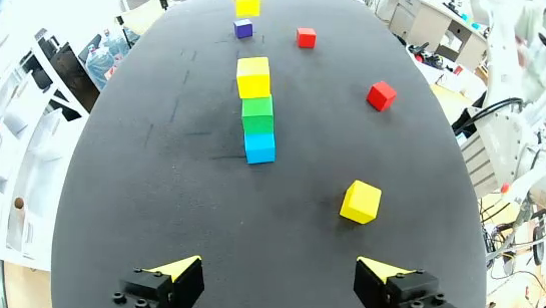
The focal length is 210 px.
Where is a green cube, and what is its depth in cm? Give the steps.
Pixel: (255, 108)
Opposite edges: (243, 116), (273, 114)
Apparent size = sqrt((273 - 243)^2 + (116 - 114)^2) = 30 px
Physical size: about 2.8 cm
Distance = focal length * physical size / apparent size = 210 * 2.8 / 30 = 19.6 cm
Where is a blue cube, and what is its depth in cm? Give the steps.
Pixel: (258, 143)
Opposite edges: (245, 148), (275, 148)
Apparent size = 275 - 245 = 30 px
Physical size: about 3.0 cm
Distance = focal length * physical size / apparent size = 210 * 3.0 / 30 = 21.0 cm
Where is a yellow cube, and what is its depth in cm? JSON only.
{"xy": [361, 204], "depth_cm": 19.2}
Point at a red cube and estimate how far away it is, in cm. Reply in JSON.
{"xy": [381, 97], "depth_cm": 25.8}
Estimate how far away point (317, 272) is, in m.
0.194
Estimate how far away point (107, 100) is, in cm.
28.6
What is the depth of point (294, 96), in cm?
28.0
